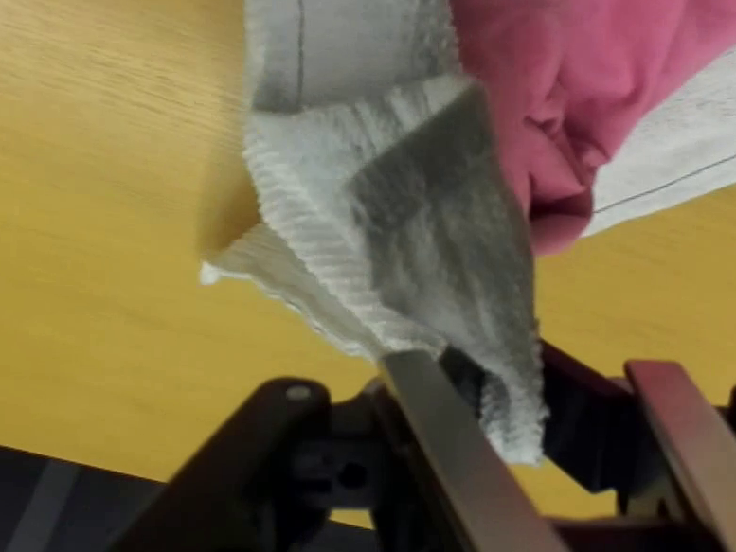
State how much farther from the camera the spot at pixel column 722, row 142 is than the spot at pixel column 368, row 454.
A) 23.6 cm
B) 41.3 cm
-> A
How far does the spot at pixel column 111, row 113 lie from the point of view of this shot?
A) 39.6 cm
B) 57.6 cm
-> A
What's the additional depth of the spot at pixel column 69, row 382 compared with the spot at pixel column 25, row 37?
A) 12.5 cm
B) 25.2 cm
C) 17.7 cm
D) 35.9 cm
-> B
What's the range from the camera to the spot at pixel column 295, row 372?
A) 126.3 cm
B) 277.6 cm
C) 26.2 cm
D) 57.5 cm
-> D
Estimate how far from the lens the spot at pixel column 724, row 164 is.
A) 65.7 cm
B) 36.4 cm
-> B
